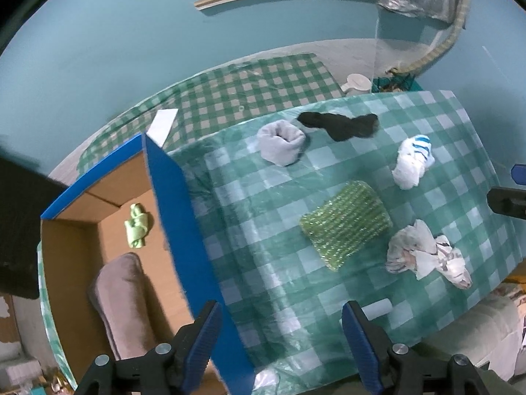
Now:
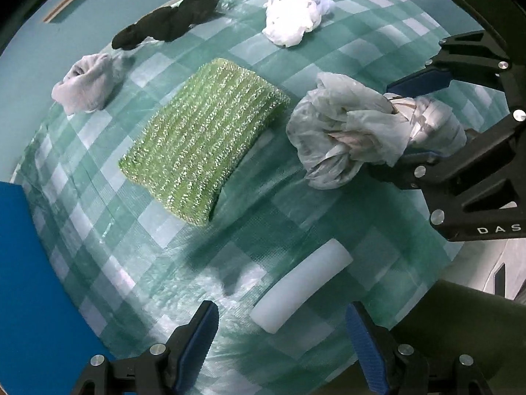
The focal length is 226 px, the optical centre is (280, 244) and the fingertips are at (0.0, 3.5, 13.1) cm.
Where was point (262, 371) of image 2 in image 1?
[327, 354]
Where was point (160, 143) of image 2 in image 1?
[328, 221]
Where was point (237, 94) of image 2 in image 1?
[371, 213]
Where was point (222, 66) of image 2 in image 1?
[368, 192]
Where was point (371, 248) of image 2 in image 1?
[401, 309]
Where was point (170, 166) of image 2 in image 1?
[330, 236]
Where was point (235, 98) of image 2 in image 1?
[369, 214]
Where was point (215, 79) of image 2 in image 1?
[363, 198]
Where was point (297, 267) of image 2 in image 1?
[367, 306]
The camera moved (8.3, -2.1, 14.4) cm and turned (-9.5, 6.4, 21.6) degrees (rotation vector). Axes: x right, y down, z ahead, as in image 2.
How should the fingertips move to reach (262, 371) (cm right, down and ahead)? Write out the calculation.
Match in image 1: (327, 354)
Lens distortion: noticeable, but triangulation still works here
Without the rotation = (327, 354) rotated by (9.5, -6.4, -21.6) degrees = (327, 292)
Parallax in y = 292 - 371 = -79 px
Pixels from centre = 292 - 244 = 48 px
Depth = (focal length * move down - pixels from centre * move ahead) / parallax = (226 * (-2.1) - 48 * 14.4) / (-79) = (-474.6 - 691.2) / (-79) = -1165.8 / (-79) = 14.8 cm
Right of the camera ~ -1.3 cm
Down from the camera ~ 9.4 cm
From the fingertips = (right, down, depth) - fingertips = (-1.3, 9.4, 14.8) - (0.0, 3.5, 13.1) = (-1.3, 5.9, 1.7) cm
Between the fingers? no
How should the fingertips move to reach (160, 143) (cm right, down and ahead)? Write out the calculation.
Match in image 1: (328, 221)
Lens distortion: too large to triangulate
Depth by eye ~ 12.0 cm
Right of the camera ~ -7.7 cm
Down from the camera ~ -6.5 cm
From the fingertips = (right, down, depth) - fingertips = (-7.7, -6.5, 12.0) - (0.0, 3.5, 13.1) = (-7.7, -10.0, -1.1) cm
Between the fingers? no
